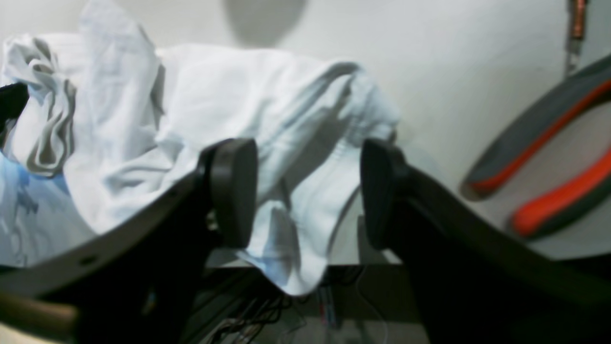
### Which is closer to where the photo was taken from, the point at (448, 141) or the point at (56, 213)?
the point at (448, 141)

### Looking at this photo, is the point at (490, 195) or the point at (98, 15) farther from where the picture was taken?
the point at (98, 15)

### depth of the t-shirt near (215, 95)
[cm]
roughly 18 cm

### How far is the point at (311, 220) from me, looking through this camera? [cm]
roughly 19 cm

